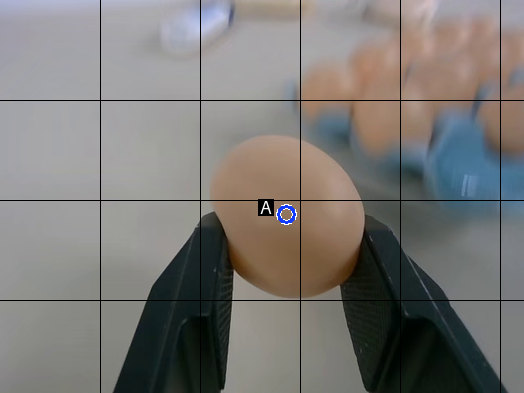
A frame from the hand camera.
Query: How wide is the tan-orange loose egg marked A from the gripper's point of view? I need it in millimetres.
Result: 35 millimetres
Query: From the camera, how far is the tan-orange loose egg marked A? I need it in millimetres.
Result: 75 millimetres
